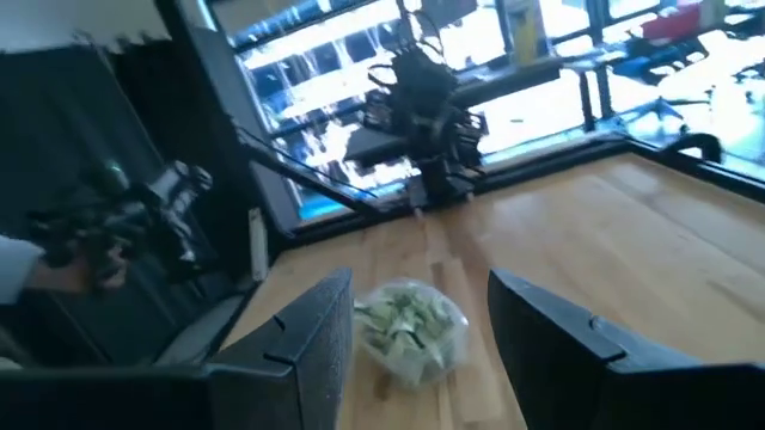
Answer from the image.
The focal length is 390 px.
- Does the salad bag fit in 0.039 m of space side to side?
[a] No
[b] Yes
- [a]
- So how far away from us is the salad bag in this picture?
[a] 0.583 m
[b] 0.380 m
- [b]
